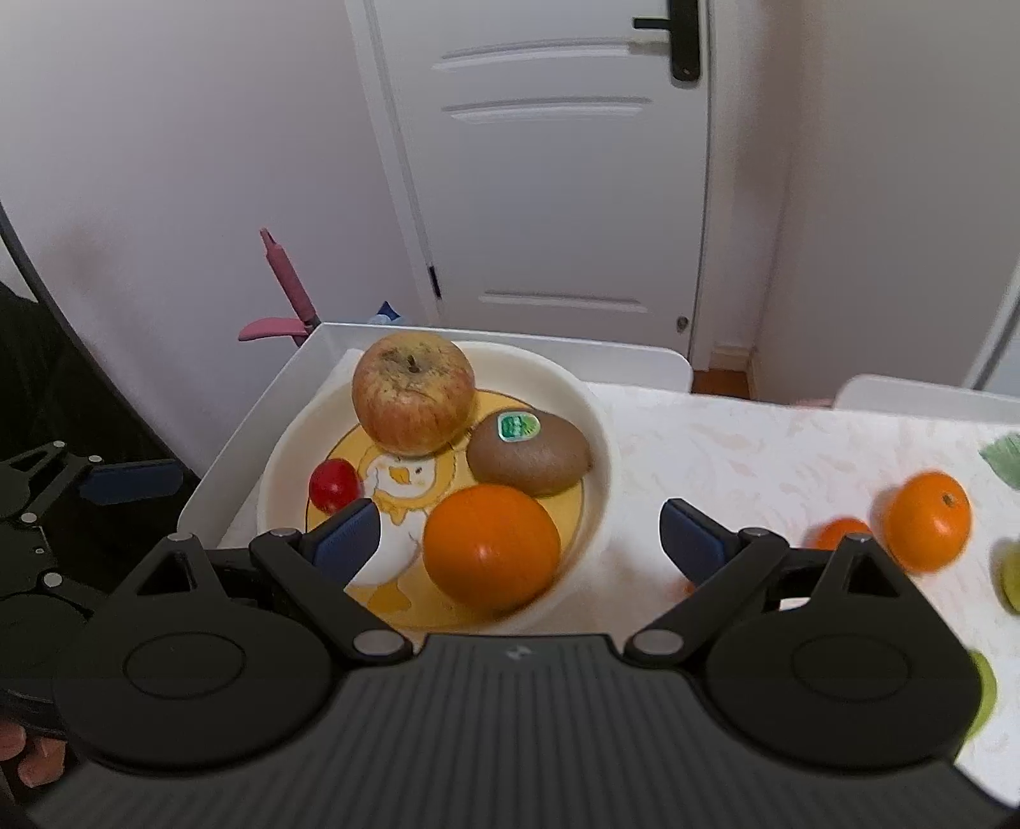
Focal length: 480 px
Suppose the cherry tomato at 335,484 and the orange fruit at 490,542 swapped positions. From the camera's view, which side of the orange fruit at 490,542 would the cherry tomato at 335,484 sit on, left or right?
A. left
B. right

B

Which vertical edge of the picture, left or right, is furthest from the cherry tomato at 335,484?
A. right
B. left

A

